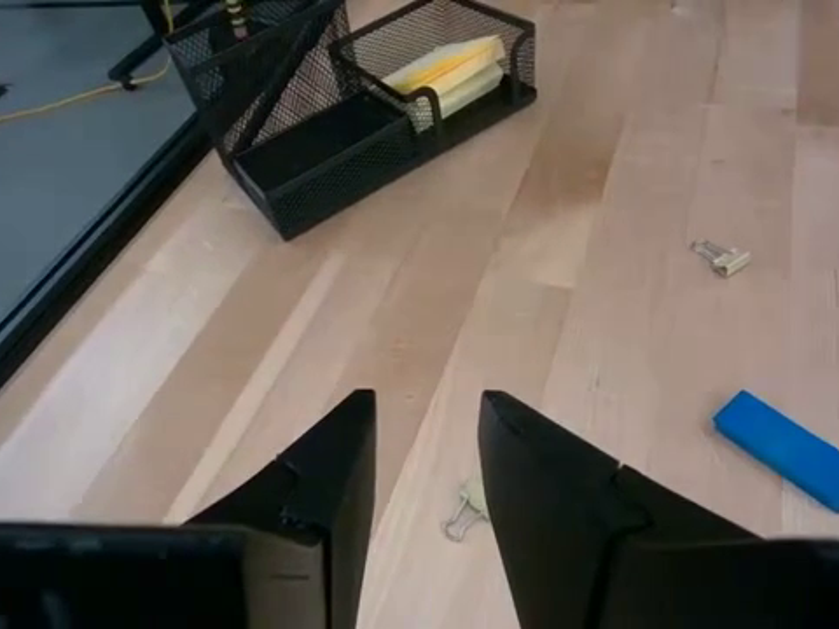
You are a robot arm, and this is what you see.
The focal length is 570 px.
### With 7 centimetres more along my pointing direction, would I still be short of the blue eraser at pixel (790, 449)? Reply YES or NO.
YES

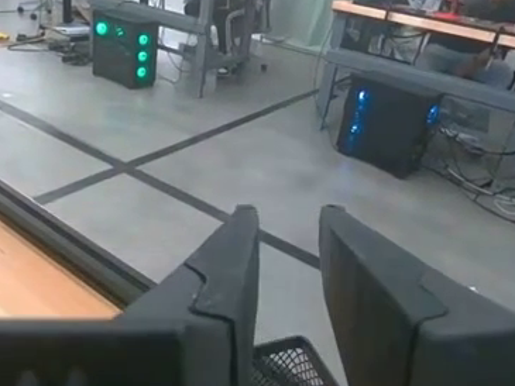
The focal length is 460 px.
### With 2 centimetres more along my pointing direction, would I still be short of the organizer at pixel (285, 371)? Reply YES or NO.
YES

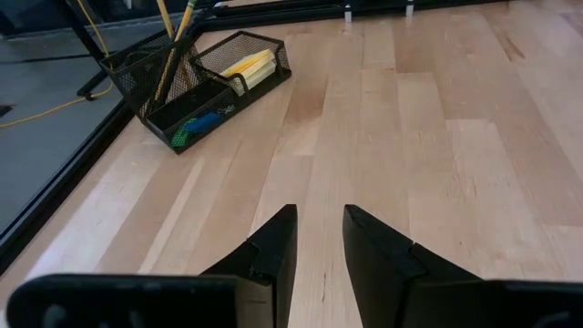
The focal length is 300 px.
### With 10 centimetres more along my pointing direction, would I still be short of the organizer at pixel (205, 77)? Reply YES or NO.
YES

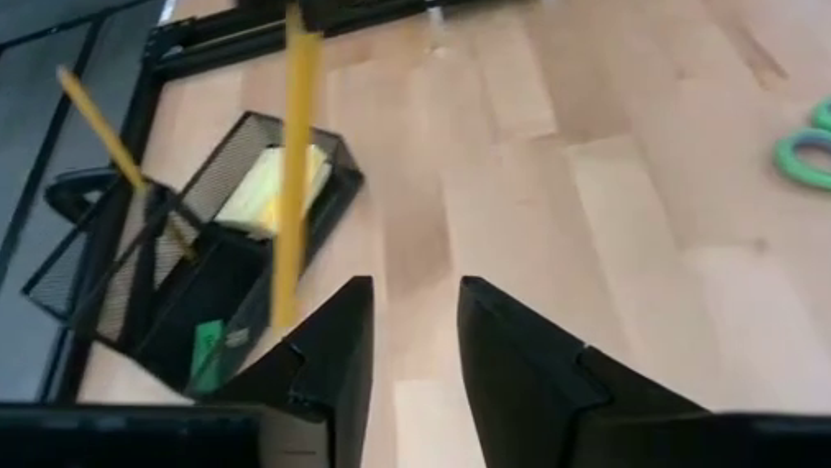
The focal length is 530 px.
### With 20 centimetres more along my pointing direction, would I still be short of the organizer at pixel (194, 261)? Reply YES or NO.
YES

